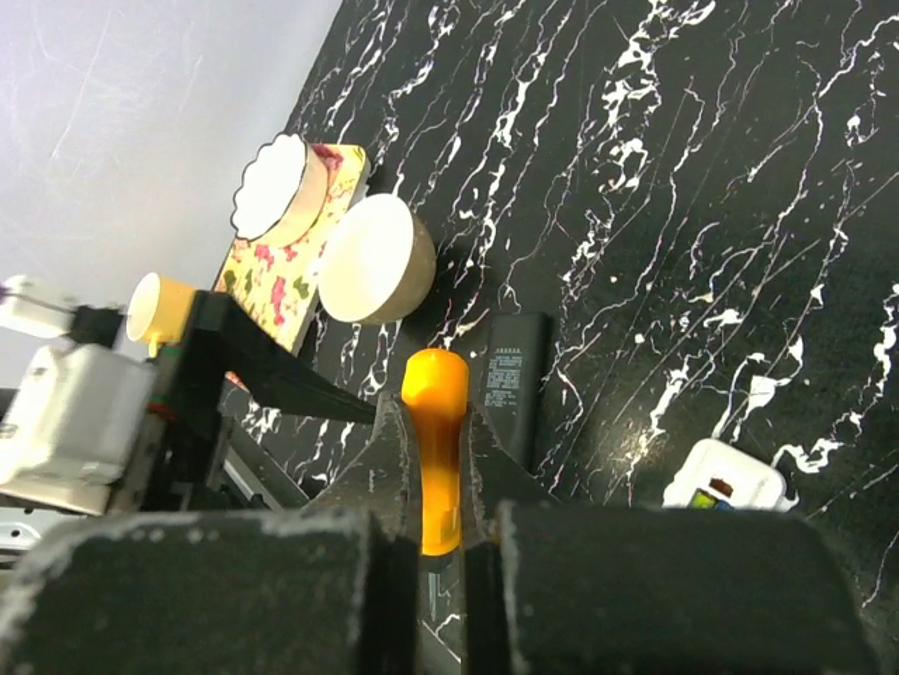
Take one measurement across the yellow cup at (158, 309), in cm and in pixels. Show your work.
Actual size ≈ 7.6 cm
Endpoints: (147, 341), (169, 278)
Size in pixels = sqrt((169 - 147)^2 + (341 - 278)^2) = 67 px
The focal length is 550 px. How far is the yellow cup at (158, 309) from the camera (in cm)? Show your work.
Distance from the camera = focal length * actual size / size in pixels = 550 * 7.6 / 67 = 62.4 cm
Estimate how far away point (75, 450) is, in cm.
16.8
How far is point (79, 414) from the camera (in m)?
0.17
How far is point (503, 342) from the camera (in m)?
0.41
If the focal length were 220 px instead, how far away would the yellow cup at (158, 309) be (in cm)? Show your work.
Distance from the camera = focal length * actual size / size in pixels = 220 * 7.6 / 67 = 25.0 cm
